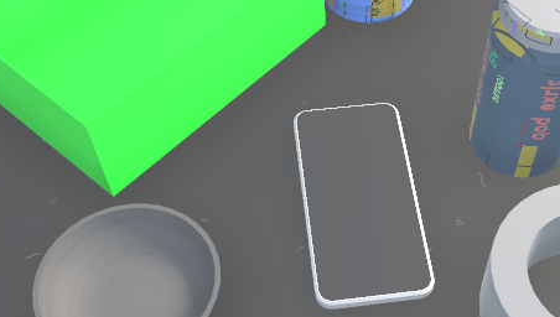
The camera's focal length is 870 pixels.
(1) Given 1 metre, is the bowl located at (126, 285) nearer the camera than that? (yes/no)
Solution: Yes.
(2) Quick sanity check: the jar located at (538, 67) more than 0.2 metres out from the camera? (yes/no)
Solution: Yes.
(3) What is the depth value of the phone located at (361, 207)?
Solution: 0.521 metres.
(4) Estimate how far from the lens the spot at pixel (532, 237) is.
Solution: 0.456 metres.
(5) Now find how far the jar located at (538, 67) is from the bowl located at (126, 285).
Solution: 0.258 metres.
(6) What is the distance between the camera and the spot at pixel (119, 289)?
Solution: 0.503 metres.
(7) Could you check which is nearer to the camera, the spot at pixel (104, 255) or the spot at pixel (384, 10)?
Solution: The spot at pixel (104, 255).
